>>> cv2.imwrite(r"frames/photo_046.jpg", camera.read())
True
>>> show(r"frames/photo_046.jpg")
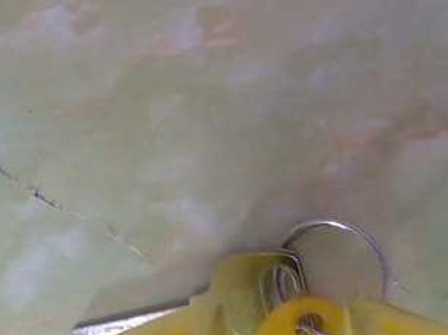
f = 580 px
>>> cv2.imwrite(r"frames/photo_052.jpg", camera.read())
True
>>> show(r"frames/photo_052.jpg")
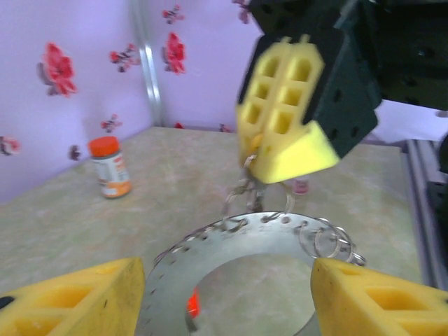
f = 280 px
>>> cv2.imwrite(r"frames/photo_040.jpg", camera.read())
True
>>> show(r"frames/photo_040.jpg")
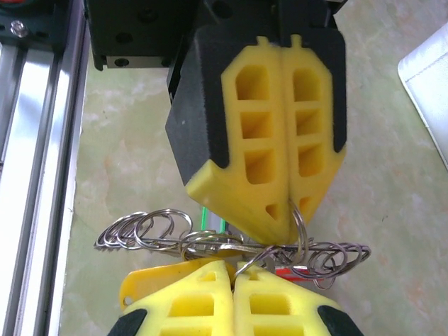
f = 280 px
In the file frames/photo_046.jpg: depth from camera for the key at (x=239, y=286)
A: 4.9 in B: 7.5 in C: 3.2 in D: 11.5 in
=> A
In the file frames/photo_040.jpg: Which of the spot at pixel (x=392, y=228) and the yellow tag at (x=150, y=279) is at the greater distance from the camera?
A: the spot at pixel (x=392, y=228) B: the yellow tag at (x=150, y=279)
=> A
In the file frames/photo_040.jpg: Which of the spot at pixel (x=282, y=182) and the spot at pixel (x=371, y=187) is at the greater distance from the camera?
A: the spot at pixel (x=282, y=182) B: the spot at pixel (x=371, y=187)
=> B
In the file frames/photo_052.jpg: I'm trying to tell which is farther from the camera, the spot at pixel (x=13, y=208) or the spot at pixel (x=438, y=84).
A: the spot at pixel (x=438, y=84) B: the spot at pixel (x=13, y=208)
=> B
